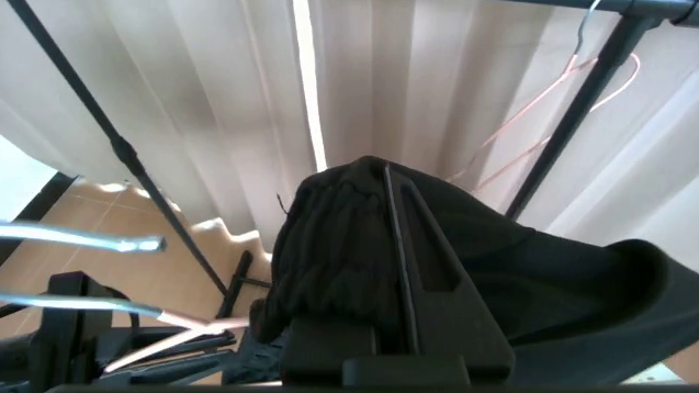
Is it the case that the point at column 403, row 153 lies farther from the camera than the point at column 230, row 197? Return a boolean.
false
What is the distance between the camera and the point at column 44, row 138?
136.6 centimetres
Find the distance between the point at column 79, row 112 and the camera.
117.2 centimetres
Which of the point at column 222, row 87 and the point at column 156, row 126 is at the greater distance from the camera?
the point at column 156, row 126
